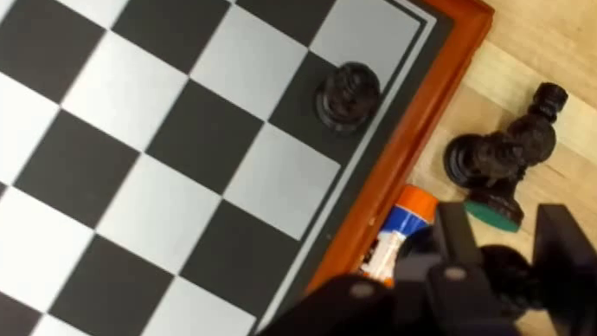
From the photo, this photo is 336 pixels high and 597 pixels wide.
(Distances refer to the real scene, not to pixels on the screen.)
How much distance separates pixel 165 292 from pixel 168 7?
128mm

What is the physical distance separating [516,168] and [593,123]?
0.286ft

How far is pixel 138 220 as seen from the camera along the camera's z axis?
29.3 centimetres

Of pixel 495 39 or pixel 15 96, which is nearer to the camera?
pixel 15 96

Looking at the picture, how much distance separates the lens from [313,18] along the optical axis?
11.88 inches

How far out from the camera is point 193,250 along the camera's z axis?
0.293 m

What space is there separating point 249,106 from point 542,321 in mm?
186

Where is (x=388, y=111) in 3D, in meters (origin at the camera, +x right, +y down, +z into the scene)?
(0.043, -0.027, 0.301)

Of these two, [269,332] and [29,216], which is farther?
[29,216]

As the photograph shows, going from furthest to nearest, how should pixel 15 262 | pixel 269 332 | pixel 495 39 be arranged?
pixel 495 39
pixel 15 262
pixel 269 332

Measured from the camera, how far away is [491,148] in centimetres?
27.0

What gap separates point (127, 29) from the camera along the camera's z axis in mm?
299

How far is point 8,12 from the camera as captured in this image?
0.298m

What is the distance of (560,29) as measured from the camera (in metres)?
0.328

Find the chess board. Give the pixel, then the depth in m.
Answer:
(157, 210), 0.294 m

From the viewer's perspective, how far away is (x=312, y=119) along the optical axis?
299 millimetres

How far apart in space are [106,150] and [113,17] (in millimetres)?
59

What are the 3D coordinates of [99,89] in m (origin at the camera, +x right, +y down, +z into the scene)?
(-0.086, -0.034, 0.297)
